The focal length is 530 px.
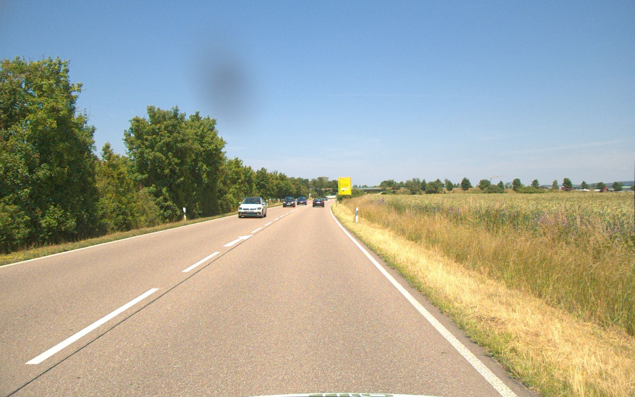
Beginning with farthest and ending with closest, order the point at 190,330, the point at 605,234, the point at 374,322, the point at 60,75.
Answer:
1. the point at 60,75
2. the point at 605,234
3. the point at 374,322
4. the point at 190,330

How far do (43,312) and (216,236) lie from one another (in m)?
13.4

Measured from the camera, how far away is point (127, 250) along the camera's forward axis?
48.9ft

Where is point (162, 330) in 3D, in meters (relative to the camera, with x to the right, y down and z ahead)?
(-1.84, 1.48, 6.13)

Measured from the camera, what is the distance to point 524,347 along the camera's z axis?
527 cm

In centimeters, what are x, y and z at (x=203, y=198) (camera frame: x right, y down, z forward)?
(-898, 22, 4021)

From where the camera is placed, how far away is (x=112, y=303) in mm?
7619

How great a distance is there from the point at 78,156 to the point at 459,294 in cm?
1623

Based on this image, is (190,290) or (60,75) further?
(60,75)

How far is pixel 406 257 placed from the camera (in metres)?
13.3

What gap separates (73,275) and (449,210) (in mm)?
16609

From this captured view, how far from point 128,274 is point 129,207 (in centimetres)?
1534

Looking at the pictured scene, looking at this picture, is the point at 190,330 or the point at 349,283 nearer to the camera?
the point at 190,330

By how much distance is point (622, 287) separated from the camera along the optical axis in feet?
25.3

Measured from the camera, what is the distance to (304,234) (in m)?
22.3

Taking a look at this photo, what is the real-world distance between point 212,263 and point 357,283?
4052 mm

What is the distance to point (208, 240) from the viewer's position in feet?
61.7

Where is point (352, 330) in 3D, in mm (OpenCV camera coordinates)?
(351, 1504, 6260)

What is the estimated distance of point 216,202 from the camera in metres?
46.1

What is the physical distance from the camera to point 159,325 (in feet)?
20.9

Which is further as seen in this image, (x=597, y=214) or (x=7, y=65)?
(x=7, y=65)

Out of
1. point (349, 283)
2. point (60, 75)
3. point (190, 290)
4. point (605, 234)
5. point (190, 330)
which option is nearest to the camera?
point (190, 330)

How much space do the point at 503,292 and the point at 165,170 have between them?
25400mm
